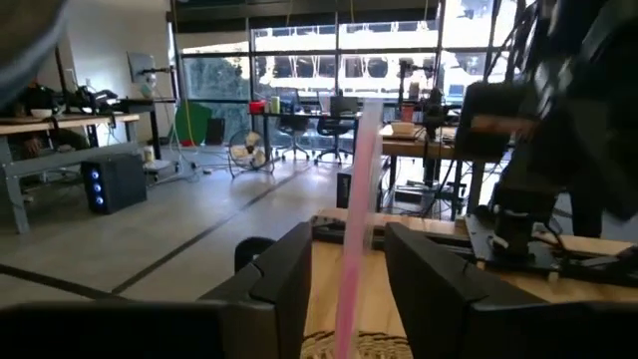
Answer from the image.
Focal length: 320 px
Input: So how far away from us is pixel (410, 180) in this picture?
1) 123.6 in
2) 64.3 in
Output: 1) 123.6 in
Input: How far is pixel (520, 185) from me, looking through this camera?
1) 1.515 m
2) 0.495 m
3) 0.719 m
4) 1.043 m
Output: 2) 0.495 m
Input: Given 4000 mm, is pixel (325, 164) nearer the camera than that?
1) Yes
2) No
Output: 2) No
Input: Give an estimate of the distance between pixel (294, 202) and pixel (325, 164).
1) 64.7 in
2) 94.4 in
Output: 1) 64.7 in
